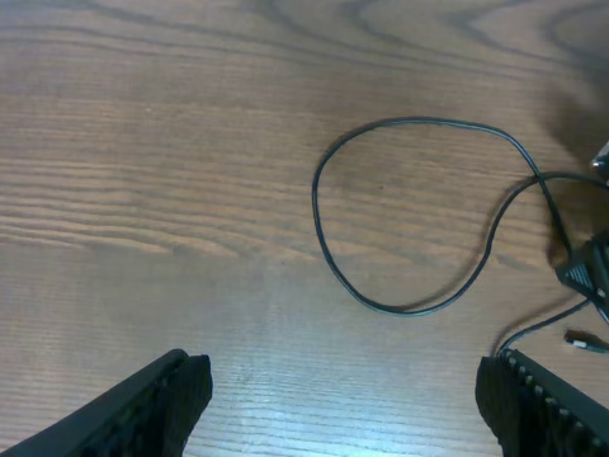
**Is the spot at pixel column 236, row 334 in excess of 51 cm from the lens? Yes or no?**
No.

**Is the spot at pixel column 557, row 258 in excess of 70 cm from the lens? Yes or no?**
No.

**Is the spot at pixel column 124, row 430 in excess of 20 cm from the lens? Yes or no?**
No.

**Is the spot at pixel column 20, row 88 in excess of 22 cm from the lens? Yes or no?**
Yes.

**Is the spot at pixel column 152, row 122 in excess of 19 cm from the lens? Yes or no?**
Yes.

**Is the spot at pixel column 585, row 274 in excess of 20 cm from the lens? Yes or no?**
Yes.

